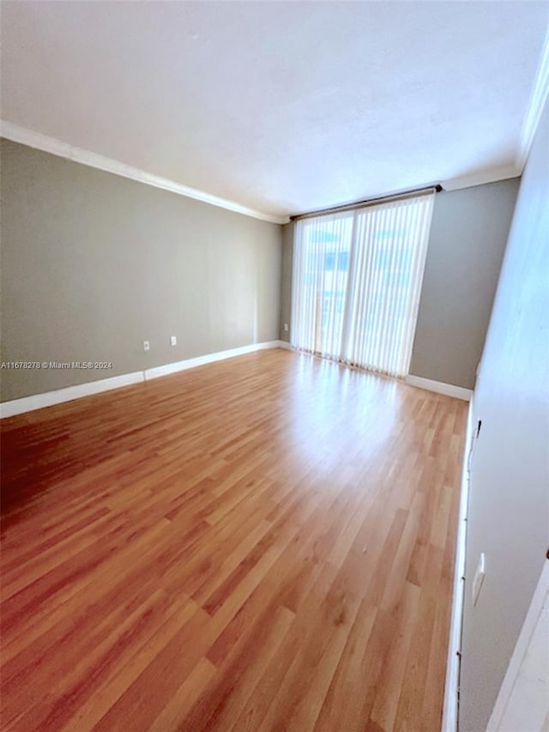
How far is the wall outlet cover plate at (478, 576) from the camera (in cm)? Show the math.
Opposite edges: (485, 555), (472, 603)
Physical size ≈ 15.8 cm
Size in pixels = √((485 − 472)² + (603 − 555)²) = 50 px
Focal length ≈ 270 px
Distance from the camera = focal length × physical size ÷ size in pixels = 270 × 15.8 ÷ 50 = 85.3 cm
